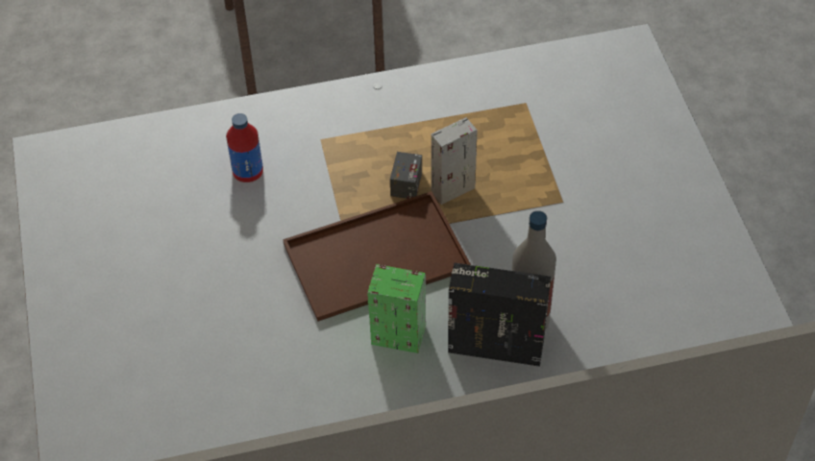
Input: how about the tray @ (367, 242), is it farther than 5.3 m from the camera
(Y/N)
Output: N
Input: How far off is the box @ (406, 175) from whoever took this picture?
Output: 2.76 m
Input: How much distance separates the camera from the spot at (243, 173)?
Output: 2.81 m
Input: The spot at (261, 87) farther than the spot at (655, 432) by?
Output: 1.56 m
Input: Looking at this photo, what's the depth of the spot at (699, 206)?
Output: 2.77 m
Input: How far from the camera would you say the spot at (376, 303) is?
Output: 2.48 m
Input: how far away is the spot at (395, 171) from the camera in this shot
Output: 2.77 m
